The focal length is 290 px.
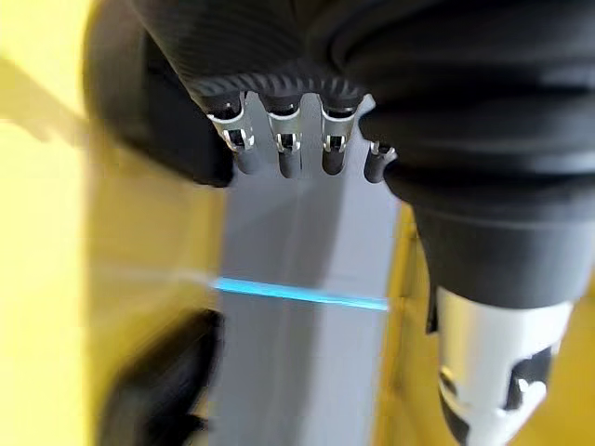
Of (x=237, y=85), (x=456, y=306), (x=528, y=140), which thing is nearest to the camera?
(x=528, y=140)

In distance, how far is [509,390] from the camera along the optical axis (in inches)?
2.57

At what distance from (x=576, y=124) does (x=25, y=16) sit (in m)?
0.213

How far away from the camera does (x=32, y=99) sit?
0.144 meters

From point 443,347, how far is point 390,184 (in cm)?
4.3

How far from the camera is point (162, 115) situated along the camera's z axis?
0.231 metres

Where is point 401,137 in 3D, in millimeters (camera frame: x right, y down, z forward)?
(19, -20, 59)

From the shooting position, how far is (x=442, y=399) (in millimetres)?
77

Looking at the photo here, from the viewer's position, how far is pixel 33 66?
14.2 cm

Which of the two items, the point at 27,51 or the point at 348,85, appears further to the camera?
the point at 27,51

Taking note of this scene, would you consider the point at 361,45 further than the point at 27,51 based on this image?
No

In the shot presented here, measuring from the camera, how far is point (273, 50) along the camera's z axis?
0.073 meters

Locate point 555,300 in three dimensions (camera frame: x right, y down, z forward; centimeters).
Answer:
(4.8, 1.2, 5.6)

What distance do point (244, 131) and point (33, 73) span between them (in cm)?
10.9

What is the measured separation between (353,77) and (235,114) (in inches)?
2.94

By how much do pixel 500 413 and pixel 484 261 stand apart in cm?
4.0

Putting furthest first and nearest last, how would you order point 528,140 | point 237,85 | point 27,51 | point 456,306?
point 27,51
point 237,85
point 456,306
point 528,140

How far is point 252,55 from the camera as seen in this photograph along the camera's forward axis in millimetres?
75

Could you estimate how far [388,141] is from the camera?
2.50 inches

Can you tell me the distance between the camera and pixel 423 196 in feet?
0.194

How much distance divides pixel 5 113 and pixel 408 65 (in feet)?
0.588

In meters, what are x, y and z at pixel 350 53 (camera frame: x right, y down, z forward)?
(0.009, -0.037, 0.058)

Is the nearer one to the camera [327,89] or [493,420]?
[493,420]
